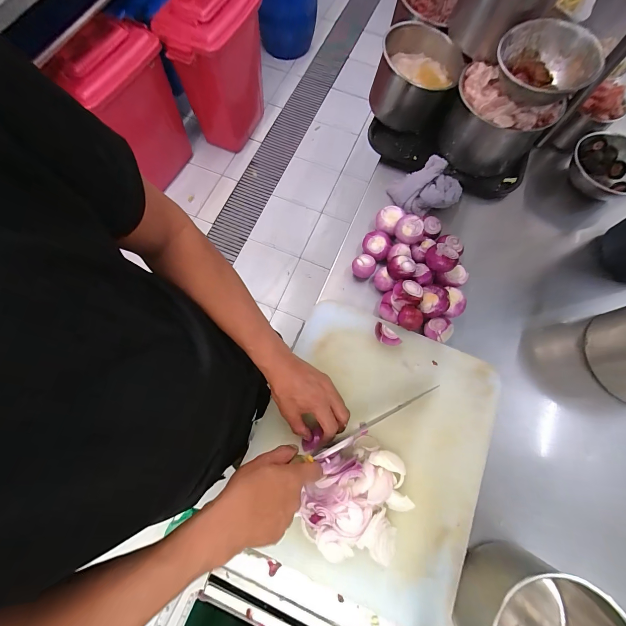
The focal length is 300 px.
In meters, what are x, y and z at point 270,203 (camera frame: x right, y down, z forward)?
(-0.239, -0.615, 1.663)

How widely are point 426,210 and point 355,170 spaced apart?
3.812 ft

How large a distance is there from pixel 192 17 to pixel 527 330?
157.0 cm

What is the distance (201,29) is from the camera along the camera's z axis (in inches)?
45.75

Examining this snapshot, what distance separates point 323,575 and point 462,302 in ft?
1.557

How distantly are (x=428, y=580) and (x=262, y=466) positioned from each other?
0.302 m

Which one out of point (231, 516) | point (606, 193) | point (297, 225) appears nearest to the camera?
point (231, 516)

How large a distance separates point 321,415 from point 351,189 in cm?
146.8

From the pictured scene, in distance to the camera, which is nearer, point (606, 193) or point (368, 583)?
point (368, 583)

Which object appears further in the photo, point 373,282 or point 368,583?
point 373,282

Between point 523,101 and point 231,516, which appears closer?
point 231,516

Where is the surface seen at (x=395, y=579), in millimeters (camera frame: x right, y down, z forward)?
(115, 373, 414)

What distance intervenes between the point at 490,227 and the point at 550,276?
15.7cm

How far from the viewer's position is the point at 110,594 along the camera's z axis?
24.6 centimetres

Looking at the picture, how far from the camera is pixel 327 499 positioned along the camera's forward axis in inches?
16.43

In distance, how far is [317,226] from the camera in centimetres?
161.9

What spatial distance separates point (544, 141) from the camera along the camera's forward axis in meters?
0.687

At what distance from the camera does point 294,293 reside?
1523mm

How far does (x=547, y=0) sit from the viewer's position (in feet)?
1.668

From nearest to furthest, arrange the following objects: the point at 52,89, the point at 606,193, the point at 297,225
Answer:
the point at 52,89 → the point at 606,193 → the point at 297,225

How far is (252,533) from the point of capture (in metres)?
0.303

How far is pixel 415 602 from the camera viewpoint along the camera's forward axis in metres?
0.404

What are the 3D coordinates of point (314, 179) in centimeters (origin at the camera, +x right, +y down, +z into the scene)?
(1.0, -74.2, 164.5)
